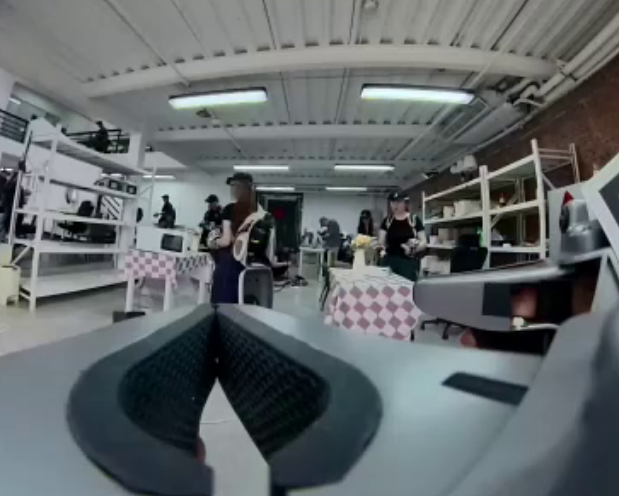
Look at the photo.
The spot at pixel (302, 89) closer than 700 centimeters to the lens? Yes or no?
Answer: Yes
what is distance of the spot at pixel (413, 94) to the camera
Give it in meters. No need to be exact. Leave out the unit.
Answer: 2.39
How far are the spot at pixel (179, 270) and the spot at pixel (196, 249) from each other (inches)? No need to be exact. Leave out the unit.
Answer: 29
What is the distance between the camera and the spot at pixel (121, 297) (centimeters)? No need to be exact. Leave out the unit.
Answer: 286
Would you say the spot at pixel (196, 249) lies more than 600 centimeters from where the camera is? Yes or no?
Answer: No
